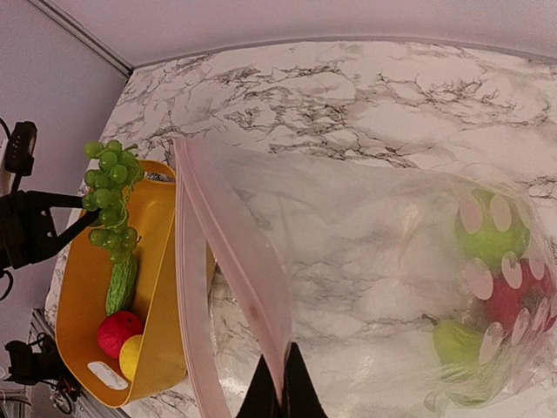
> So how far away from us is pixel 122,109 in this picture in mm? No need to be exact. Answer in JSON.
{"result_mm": 657}
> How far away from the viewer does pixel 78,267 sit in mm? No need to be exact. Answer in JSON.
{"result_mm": 390}
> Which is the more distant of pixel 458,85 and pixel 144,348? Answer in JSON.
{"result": "pixel 458,85"}
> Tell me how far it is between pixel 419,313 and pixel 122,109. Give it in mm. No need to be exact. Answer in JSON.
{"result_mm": 740}
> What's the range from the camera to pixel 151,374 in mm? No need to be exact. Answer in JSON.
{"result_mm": 289}
